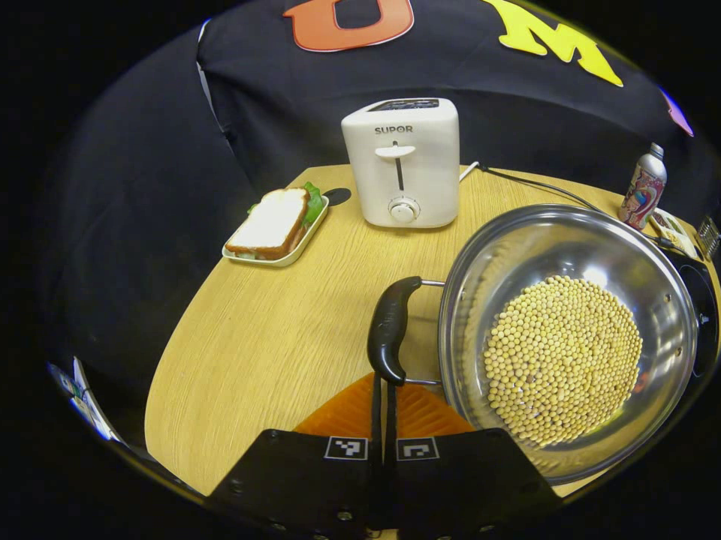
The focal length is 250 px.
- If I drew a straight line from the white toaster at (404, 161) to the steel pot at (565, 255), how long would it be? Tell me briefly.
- Straight line: 18.9 cm.
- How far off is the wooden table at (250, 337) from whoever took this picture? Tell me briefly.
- Somewhere near 22.3 cm.
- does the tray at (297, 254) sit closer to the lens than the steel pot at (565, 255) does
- Nope.
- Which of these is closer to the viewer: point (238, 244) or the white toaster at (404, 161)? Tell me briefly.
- The closer one is the white toaster at (404, 161).
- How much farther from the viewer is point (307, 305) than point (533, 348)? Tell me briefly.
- Point (307, 305) is farther by 9.2 cm.
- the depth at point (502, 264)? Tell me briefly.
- Roughly 16.9 cm.
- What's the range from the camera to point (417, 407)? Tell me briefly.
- Its depth is about 9.6 cm.
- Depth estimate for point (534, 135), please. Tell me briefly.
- Close to 33.1 cm.
